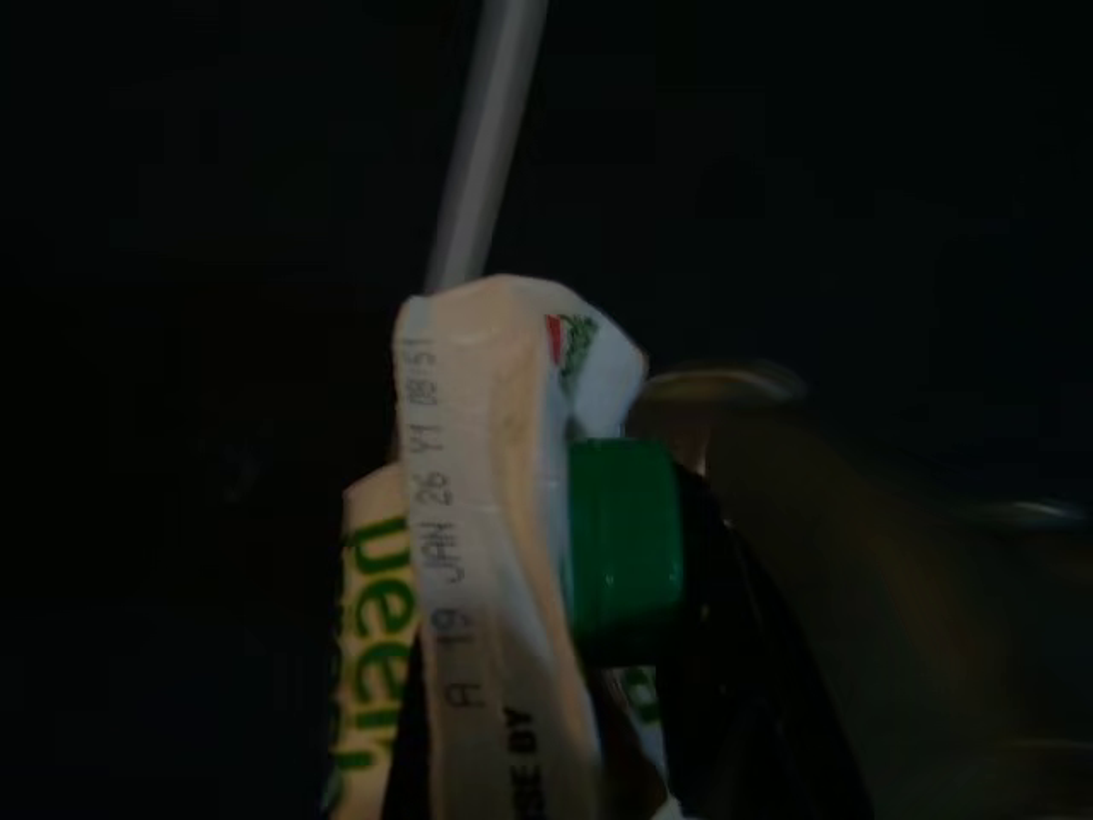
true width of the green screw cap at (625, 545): 1.3 cm
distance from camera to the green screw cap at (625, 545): 7.7 cm
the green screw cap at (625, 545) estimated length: 2.6 cm
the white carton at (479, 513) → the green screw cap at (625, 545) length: 1.7 cm
